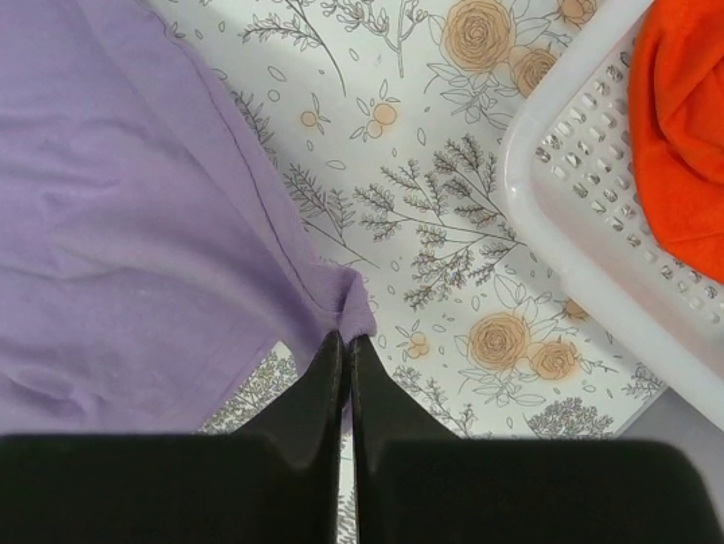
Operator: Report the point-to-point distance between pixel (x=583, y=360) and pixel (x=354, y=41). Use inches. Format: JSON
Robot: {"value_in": 9.5}
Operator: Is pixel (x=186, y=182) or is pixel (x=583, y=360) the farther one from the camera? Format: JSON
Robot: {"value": "pixel (x=583, y=360)"}
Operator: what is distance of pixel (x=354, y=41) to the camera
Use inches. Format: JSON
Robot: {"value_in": 11.2}
